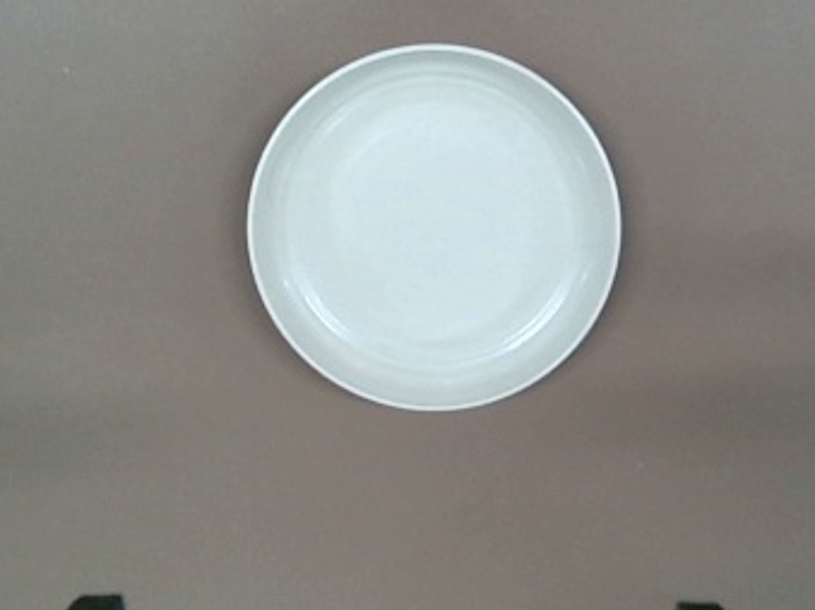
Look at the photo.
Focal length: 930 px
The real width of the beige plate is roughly 20.0 cm.
